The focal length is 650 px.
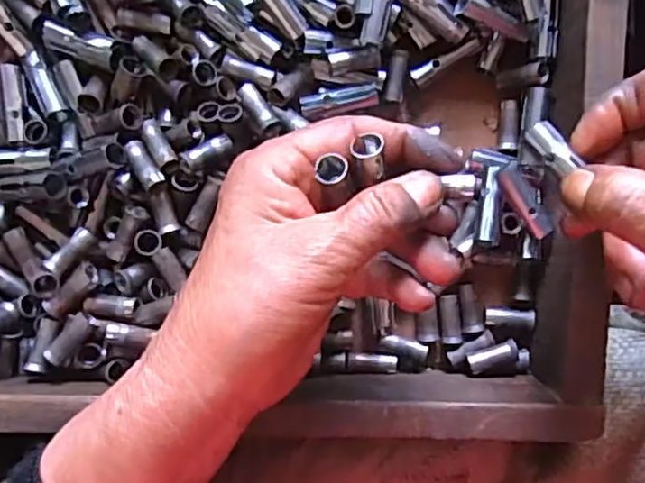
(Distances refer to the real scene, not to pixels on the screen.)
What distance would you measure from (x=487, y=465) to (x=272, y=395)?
5.52 inches

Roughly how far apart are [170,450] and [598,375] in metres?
0.182

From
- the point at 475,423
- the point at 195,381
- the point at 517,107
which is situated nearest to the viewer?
the point at 195,381

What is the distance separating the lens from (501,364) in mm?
317

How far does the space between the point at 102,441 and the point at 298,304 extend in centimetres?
8.2

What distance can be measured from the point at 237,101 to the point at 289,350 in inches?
5.27

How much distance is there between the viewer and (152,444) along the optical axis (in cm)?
22.3

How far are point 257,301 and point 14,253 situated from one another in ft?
0.535

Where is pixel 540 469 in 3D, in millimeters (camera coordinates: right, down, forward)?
(105, 110, 310)

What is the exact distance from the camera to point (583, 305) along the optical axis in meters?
0.283

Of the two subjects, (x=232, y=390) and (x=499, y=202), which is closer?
(x=232, y=390)

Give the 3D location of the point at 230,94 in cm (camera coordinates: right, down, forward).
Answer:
(-4.3, -7.0, 31.1)

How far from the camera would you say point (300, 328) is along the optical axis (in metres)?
0.222

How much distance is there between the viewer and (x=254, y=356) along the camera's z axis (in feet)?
0.714

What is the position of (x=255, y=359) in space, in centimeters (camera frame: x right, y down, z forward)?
(-2.2, 3.9, 21.9)

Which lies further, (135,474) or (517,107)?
(517,107)

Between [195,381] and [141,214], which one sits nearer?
[195,381]

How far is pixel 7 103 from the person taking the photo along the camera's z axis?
31.1cm

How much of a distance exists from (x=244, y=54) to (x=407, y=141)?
0.105 m

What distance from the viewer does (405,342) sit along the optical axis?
32.5 centimetres

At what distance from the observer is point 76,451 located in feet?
0.757

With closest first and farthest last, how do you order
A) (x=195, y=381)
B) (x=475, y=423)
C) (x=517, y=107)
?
(x=195, y=381) → (x=475, y=423) → (x=517, y=107)

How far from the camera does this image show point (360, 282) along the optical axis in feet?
0.865
